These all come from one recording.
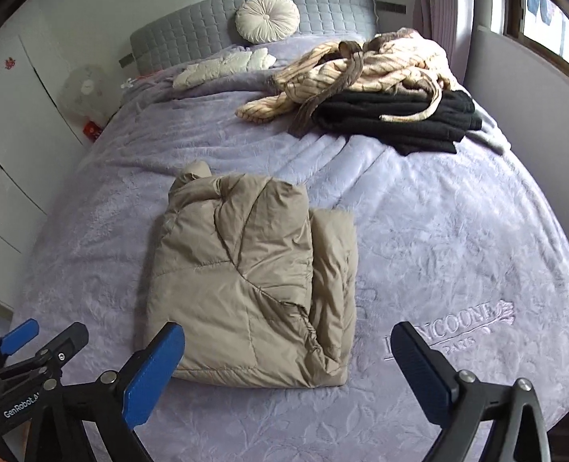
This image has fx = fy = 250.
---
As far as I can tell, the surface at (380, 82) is 48 centimetres from the camera.
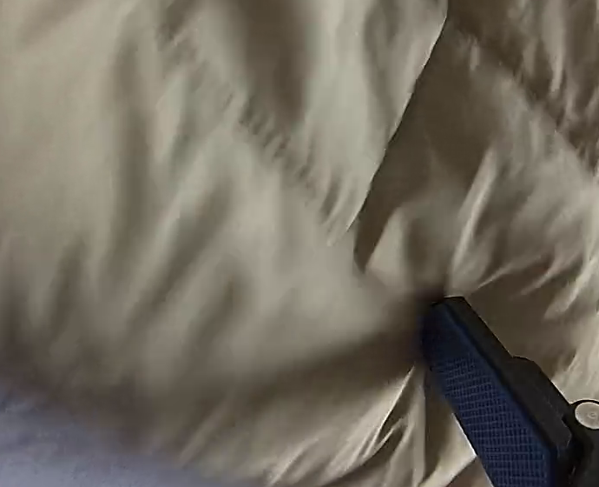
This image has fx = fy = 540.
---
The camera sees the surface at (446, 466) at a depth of 15 centimetres.
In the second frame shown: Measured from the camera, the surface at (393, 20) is 12 centimetres away.
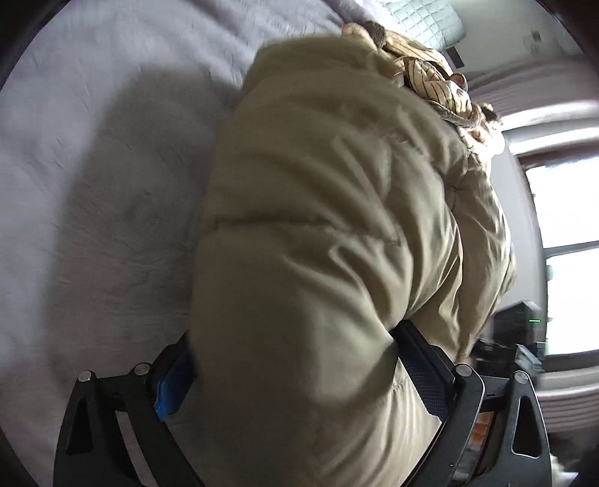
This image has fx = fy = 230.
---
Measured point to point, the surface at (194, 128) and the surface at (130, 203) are 8 centimetres apart.
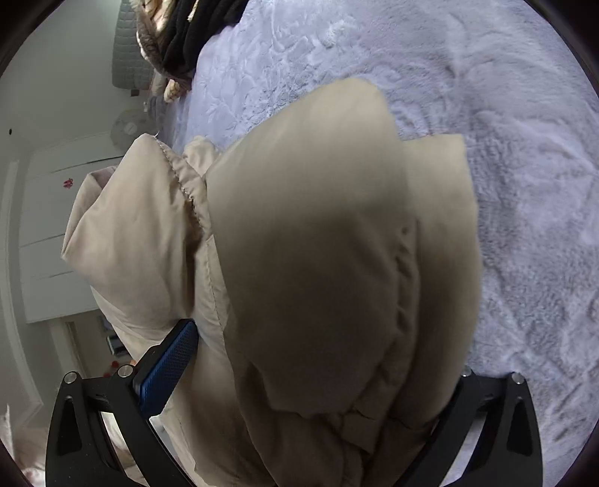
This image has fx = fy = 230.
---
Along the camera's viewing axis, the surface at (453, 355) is 6 centimetres out.
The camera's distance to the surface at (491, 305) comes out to 6 centimetres.
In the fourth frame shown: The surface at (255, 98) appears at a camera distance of 19 centimetres.
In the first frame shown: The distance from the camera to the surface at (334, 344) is 21 centimetres.
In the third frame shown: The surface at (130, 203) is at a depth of 12 centimetres.
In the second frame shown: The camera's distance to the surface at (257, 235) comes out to 10 centimetres.
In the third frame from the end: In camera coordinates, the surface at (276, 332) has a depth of 11 centimetres.
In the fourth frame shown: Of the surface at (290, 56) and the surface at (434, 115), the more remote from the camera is the surface at (290, 56).
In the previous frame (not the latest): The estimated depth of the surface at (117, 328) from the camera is 10 centimetres.
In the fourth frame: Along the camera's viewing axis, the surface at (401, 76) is 8 centimetres out.
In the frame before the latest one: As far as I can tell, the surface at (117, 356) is 10 centimetres from the camera.
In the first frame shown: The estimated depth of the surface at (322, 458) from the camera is 17 centimetres.
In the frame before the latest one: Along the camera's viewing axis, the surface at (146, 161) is 13 centimetres out.
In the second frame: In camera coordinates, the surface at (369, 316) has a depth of 13 centimetres.
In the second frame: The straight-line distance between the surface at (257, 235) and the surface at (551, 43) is 10 centimetres.
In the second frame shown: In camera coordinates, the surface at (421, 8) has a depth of 12 centimetres.
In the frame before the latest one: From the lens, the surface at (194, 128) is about 15 centimetres away.
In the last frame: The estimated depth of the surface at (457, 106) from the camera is 6 centimetres.
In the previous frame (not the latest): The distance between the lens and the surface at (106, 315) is 10 centimetres.
